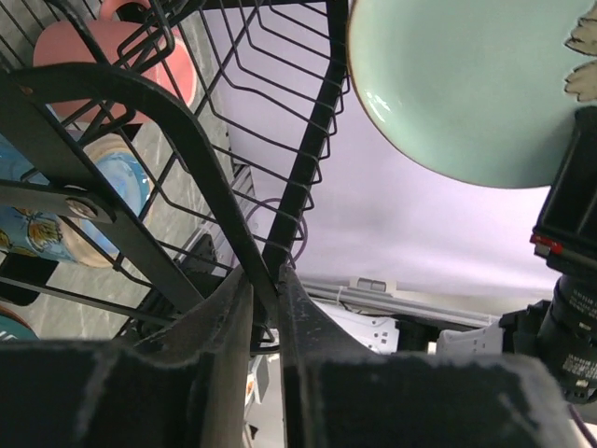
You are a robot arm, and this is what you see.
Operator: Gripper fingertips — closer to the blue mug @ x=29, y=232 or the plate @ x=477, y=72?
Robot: the blue mug
